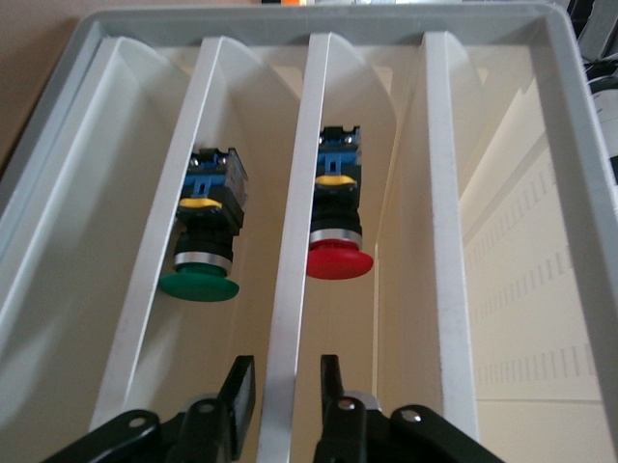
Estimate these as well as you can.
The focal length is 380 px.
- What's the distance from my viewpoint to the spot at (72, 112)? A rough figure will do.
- ~8 in
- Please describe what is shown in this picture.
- Black gripper fingers are positioned above a pale, divided container in which two push-button switches, one with a green cap and one with a red cap, lie in separate compartments.
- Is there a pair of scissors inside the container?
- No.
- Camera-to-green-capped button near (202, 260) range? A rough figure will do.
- ~7 in
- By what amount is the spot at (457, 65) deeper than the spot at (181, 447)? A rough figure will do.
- ~5 in
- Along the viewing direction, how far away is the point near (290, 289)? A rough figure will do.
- ~6 in
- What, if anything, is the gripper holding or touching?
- Nothing visible.
